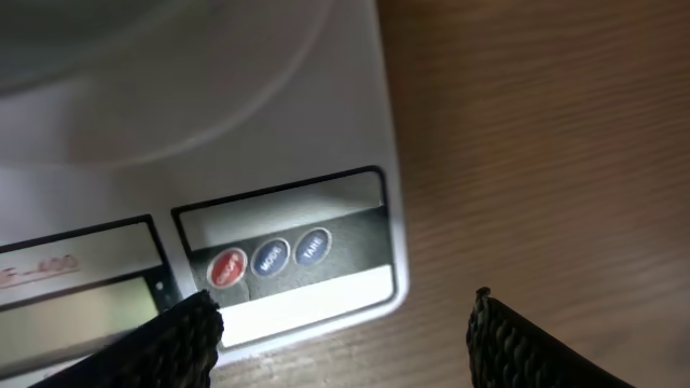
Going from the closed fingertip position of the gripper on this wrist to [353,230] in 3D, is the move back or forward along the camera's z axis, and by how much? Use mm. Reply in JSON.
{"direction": "forward", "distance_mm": 26}

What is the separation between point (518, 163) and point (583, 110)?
41mm

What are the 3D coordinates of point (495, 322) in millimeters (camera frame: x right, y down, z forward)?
(37, 32, 87)

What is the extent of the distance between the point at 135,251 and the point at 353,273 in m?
0.070

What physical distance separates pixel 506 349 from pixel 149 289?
0.338 ft

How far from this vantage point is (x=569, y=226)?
17.0 cm

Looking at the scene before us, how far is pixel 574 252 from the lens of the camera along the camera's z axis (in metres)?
0.174

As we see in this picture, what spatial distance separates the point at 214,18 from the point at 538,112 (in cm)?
13.6

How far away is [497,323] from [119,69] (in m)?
0.110

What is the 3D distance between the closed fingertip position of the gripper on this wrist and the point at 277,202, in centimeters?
4.1

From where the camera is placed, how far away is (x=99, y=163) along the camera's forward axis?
9.3cm

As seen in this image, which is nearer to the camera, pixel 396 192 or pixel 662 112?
pixel 396 192

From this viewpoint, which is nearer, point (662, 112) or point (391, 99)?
point (391, 99)

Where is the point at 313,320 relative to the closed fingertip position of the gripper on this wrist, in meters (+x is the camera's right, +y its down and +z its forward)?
(-0.012, 0.012, 0.033)

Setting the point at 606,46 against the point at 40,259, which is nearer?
the point at 40,259

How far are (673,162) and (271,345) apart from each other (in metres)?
0.216

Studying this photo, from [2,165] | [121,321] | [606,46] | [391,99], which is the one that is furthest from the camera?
[606,46]

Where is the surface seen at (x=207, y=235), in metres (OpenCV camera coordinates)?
(-0.044, 0.013, 0.109)

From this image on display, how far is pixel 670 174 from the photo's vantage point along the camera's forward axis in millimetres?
181

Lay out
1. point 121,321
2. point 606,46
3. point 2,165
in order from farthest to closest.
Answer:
point 606,46
point 121,321
point 2,165

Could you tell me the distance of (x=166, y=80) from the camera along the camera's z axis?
88mm

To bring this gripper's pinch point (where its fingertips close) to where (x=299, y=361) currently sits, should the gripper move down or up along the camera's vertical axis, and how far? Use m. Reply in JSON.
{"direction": "down", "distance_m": 0.037}

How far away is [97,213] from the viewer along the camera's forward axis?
9.8 cm

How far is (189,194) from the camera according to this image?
0.339ft

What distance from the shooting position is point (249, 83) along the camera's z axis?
0.317 feet

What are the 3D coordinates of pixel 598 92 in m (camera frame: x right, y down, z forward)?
(0.117, -0.048, 0.161)

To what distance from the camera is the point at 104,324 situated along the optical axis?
108 mm
